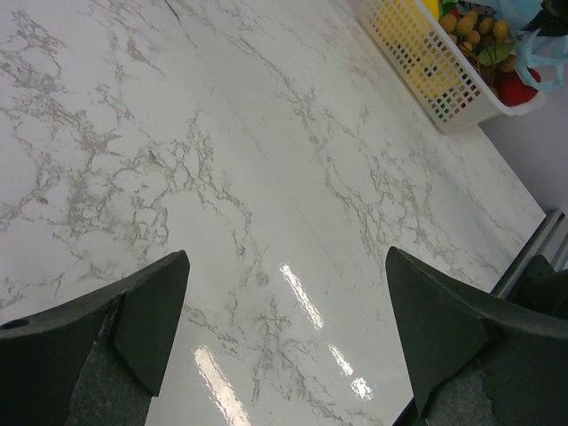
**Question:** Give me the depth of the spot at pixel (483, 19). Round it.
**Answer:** Approx. 55 centimeters

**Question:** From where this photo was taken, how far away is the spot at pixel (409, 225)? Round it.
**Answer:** Approx. 44 centimeters

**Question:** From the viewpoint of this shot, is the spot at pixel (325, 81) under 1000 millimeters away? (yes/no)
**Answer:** Yes

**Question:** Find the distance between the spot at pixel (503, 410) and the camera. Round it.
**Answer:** Approx. 7 centimeters

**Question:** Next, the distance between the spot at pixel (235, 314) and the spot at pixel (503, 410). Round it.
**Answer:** Approx. 23 centimeters

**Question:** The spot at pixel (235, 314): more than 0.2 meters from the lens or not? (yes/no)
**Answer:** Yes

